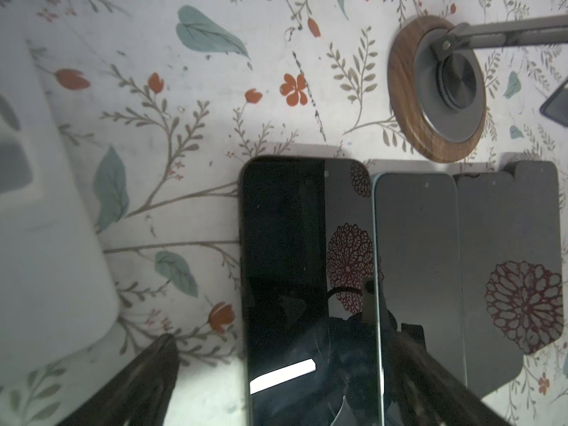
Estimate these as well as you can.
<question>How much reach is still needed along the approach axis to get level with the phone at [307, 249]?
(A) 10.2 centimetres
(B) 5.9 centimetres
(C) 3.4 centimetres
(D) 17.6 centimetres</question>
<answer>C</answer>
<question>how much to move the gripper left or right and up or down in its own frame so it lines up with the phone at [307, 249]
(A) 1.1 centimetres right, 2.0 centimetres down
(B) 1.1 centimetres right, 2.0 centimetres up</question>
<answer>B</answer>
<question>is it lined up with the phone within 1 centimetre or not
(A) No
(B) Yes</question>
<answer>A</answer>
